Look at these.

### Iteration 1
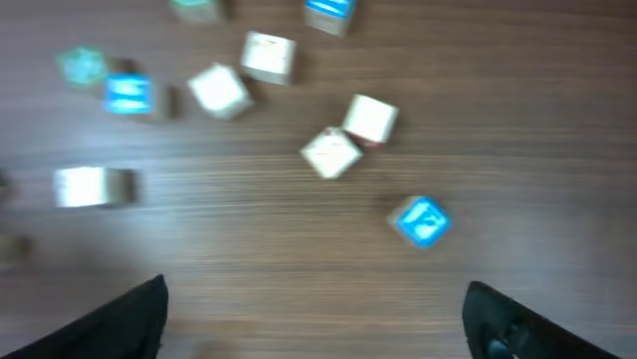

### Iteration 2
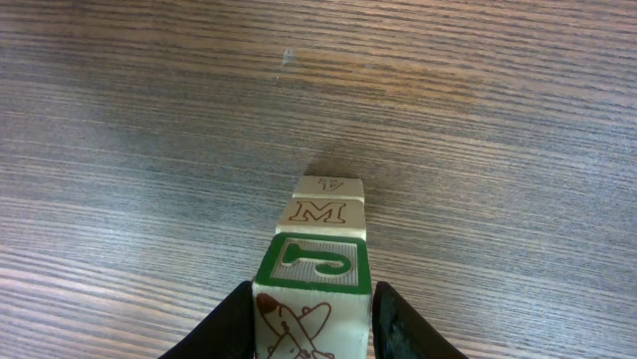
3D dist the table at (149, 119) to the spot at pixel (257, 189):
66 mm
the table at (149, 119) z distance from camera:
164 mm
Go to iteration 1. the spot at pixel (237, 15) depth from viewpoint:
288 mm
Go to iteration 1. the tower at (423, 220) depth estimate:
246 mm
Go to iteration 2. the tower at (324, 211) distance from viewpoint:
116 mm
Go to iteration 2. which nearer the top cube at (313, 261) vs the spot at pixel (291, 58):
the top cube at (313, 261)
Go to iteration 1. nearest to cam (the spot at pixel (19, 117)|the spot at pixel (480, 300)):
the spot at pixel (480, 300)
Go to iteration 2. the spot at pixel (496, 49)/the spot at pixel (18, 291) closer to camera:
the spot at pixel (496, 49)
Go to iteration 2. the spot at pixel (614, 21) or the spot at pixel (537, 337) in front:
the spot at pixel (614, 21)
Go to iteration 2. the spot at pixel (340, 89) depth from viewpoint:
151 mm
